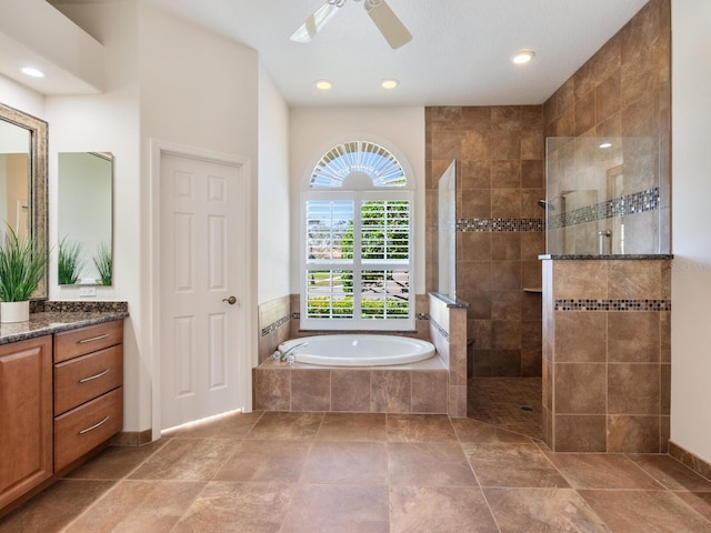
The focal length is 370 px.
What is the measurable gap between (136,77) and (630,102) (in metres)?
3.35

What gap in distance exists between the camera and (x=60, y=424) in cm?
194

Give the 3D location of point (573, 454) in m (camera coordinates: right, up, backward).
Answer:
(1.33, -1.15, -2.27)

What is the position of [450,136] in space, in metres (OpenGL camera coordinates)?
(1.02, 1.40, -3.97)

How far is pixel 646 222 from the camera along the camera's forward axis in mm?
2412

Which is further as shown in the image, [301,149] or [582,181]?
[301,149]

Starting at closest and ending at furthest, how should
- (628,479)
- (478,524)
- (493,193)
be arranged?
1. (478,524)
2. (628,479)
3. (493,193)

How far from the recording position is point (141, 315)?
2.43 metres

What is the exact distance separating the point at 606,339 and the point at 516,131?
2503 mm

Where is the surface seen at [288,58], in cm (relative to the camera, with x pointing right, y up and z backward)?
(-55, 171, -304)

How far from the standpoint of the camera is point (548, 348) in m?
2.37

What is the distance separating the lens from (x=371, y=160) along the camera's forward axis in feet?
13.3

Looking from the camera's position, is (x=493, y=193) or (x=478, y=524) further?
(x=493, y=193)

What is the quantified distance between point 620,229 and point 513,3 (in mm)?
1660

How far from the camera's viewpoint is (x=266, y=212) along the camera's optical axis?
3.19 metres

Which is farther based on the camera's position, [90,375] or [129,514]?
[90,375]

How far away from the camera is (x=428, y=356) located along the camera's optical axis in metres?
3.21

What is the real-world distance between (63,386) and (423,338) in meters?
3.02

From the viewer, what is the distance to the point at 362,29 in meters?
2.66

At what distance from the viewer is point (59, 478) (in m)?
2.02

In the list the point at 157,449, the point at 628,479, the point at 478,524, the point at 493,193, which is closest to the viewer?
the point at 478,524

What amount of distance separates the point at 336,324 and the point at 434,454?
1960 millimetres

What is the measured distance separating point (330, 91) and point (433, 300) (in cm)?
230
